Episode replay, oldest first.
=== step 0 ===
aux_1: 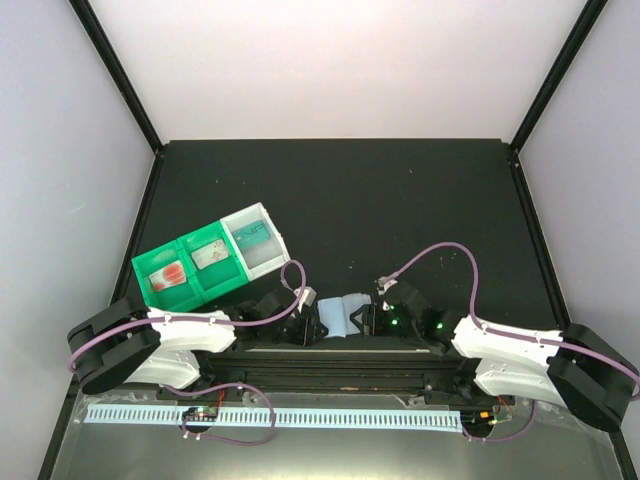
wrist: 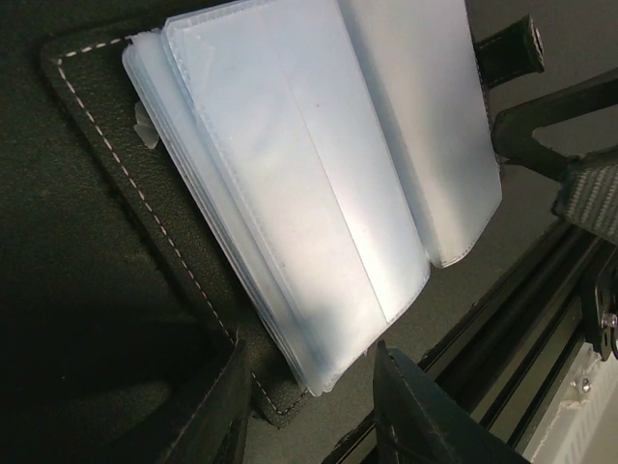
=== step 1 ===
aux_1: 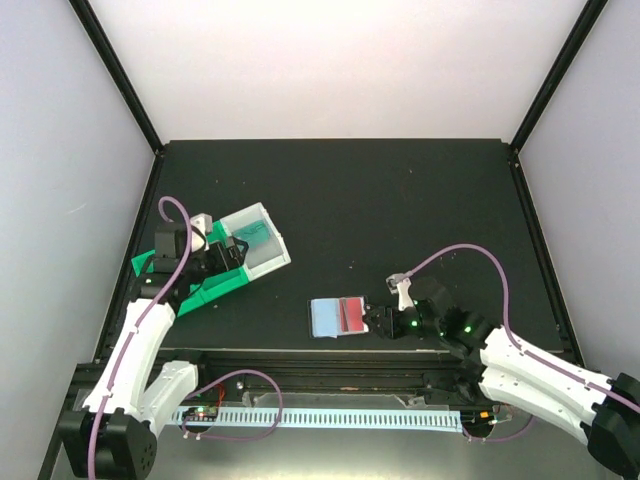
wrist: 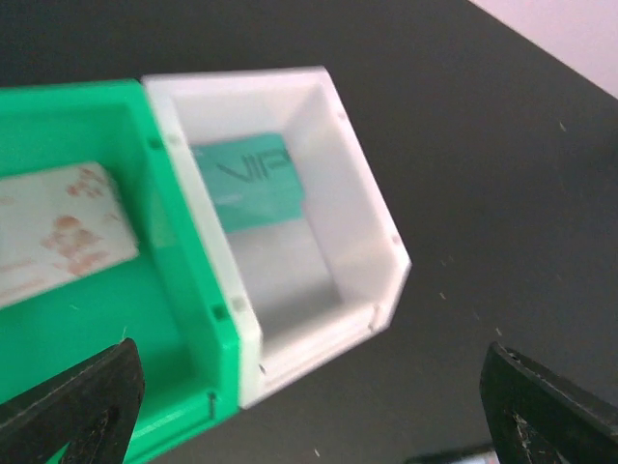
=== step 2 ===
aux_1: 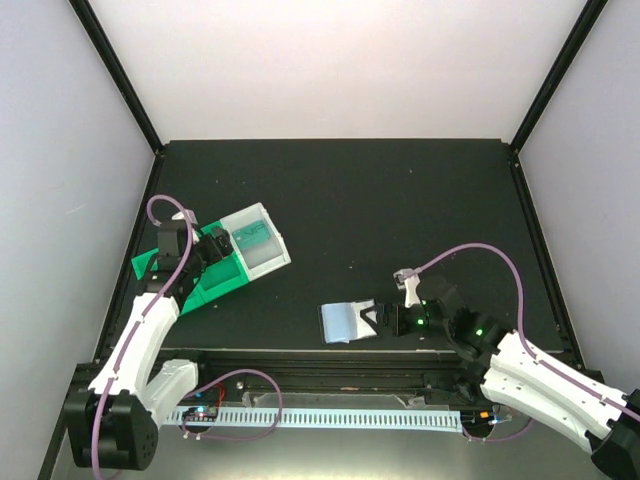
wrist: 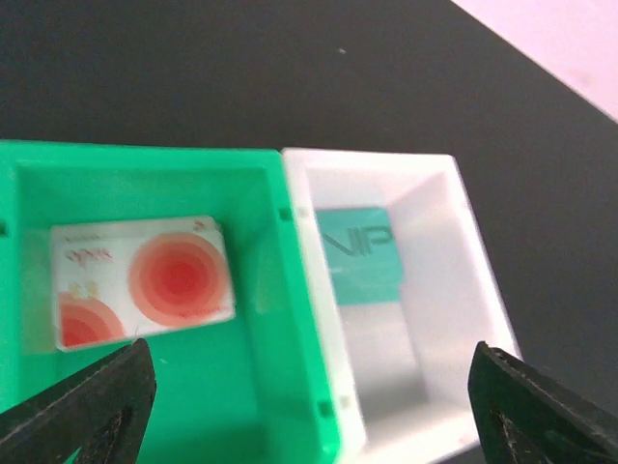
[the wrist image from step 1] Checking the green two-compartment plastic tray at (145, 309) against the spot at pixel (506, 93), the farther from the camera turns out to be the spot at pixel (506, 93).
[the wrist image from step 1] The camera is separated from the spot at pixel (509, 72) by 54.0 cm.
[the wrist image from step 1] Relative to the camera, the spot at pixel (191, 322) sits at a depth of 20.8 cm.
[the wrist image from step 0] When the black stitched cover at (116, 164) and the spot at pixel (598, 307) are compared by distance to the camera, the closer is the black stitched cover at (116, 164).
